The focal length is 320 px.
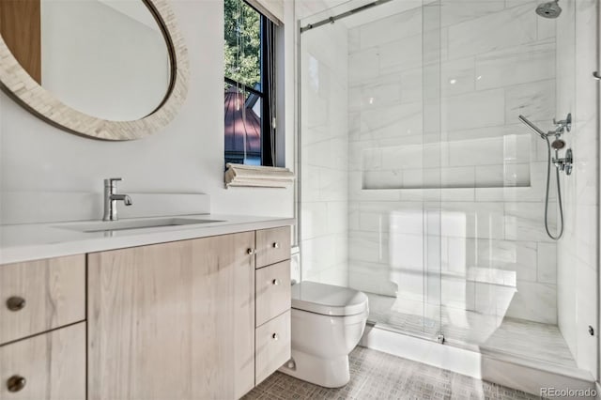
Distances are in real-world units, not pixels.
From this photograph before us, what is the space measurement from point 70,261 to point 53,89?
0.69 m

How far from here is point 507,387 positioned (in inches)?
64.8

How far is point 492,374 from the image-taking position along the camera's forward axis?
1.69m

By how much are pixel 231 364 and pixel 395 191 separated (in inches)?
70.8

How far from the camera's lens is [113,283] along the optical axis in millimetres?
706

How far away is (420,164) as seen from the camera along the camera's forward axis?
232 centimetres

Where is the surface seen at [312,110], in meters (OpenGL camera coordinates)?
(0.09, 0.69, -2.42)

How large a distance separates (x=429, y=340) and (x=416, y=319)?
23 cm

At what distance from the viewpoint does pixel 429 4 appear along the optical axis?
7.27ft

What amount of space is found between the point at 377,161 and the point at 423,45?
88 cm

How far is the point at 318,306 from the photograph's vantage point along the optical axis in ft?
5.27

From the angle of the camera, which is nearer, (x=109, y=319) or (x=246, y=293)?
(x=109, y=319)

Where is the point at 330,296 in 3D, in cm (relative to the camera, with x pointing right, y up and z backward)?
(16, -53, -175)

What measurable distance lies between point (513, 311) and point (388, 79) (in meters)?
1.84

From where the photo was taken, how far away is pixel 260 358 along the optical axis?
1172 mm

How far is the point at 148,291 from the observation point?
2.55ft

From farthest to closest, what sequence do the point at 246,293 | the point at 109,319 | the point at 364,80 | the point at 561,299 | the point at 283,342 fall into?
1. the point at 364,80
2. the point at 561,299
3. the point at 283,342
4. the point at 246,293
5. the point at 109,319

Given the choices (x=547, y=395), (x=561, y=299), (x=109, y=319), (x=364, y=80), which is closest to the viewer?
(x=109, y=319)

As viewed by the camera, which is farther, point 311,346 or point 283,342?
point 311,346

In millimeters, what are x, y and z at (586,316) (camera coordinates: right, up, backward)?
(1437, -587, -1590)

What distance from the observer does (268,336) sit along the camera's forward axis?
1.21 metres

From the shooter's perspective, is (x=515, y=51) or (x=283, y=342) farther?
(x=515, y=51)

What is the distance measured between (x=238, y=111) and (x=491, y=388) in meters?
2.02
